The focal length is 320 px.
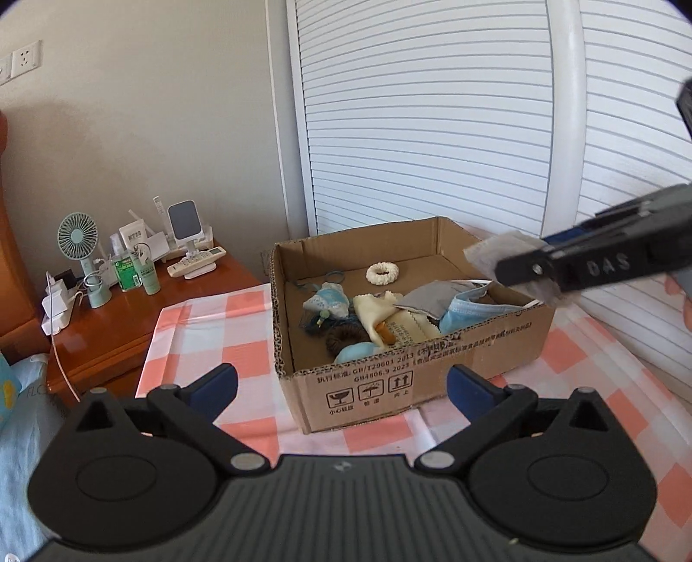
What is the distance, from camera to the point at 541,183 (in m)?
0.43

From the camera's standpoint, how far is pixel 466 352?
0.803 ft

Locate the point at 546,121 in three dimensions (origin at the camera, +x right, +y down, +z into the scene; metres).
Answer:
(0.312, -0.260, 0.371)

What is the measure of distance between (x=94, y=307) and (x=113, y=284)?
0.09 m

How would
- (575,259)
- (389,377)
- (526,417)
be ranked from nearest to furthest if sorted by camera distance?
1. (526,417)
2. (575,259)
3. (389,377)

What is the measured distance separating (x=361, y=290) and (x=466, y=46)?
46.1 centimetres

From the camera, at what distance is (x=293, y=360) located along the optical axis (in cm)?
31.2

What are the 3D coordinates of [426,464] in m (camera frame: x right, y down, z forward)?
(0.017, 0.036, 0.058)

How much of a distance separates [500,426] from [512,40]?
55.4cm

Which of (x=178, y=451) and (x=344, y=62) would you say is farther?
(x=344, y=62)

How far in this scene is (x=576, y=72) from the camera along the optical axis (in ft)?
0.87

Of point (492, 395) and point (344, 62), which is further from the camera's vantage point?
point (344, 62)

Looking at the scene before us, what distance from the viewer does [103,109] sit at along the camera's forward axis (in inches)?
21.91

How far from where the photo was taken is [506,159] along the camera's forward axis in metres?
0.46

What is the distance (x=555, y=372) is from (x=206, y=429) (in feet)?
1.09

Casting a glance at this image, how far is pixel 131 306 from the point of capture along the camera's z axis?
22.08 inches

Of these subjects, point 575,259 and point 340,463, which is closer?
point 340,463

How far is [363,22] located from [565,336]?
2.386 feet

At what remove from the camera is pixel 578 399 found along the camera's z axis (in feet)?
0.24

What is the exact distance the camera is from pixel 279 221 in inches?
40.89

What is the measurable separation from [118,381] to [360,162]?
725mm

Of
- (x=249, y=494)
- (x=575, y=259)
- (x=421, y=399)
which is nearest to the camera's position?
(x=249, y=494)

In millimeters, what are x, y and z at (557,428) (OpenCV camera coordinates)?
(54, 35, 62)
